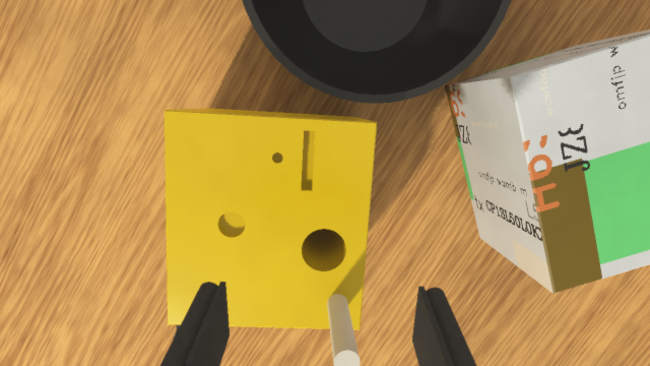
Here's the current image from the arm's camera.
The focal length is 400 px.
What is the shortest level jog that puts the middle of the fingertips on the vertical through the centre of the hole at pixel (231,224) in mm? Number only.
36
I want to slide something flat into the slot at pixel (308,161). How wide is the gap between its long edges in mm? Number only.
5
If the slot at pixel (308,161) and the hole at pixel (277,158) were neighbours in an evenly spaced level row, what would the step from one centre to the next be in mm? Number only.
13
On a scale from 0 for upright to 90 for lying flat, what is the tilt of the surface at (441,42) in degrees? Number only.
39
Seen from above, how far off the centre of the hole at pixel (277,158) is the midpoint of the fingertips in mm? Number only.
38
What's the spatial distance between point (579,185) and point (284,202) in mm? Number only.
127
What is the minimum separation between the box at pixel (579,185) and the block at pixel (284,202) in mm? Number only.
57
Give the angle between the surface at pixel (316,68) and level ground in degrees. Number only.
58
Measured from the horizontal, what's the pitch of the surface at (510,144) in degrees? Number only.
90
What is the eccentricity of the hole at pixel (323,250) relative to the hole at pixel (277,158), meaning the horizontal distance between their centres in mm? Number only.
45
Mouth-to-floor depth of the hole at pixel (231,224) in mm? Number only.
3
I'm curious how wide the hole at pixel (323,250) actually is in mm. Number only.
20
